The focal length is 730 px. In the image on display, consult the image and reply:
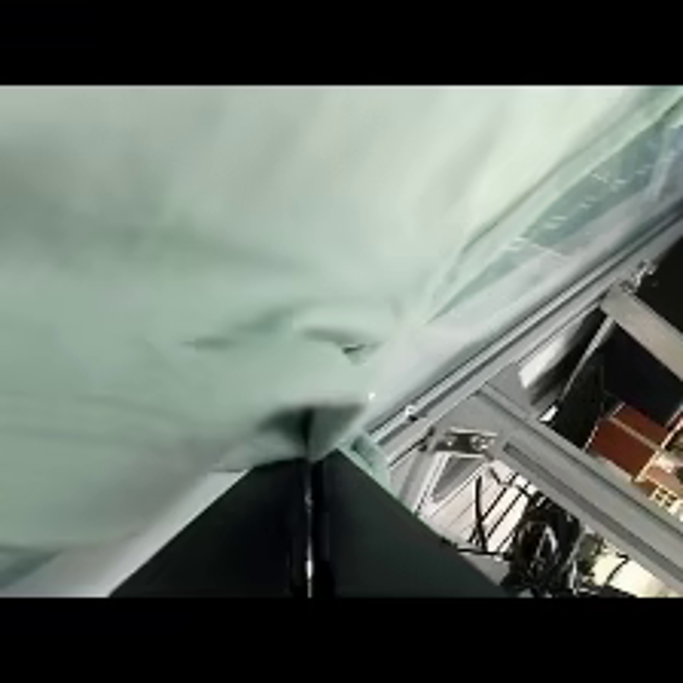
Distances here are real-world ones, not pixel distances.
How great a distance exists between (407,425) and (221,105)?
9.73 inches

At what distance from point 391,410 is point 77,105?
0.804 feet

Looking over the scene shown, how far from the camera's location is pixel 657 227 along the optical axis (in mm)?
510

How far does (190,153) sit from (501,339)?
285 mm

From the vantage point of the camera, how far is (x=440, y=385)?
1.217 ft

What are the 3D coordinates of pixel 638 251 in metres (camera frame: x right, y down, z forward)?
(0.221, -0.070, 0.505)

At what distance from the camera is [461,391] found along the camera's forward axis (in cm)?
39.2

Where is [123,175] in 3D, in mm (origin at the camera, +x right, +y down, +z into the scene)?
(-36, -33, 137)

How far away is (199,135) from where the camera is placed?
14.5 cm

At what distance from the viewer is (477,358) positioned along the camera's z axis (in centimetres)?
38.9

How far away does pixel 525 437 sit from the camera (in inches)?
15.99

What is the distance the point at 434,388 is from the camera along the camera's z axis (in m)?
0.37

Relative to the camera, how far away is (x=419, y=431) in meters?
0.38

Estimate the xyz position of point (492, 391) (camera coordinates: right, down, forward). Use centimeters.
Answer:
(9.6, 2.1, 40.4)

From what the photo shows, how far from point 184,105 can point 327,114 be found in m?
0.04

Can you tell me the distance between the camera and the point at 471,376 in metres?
0.39
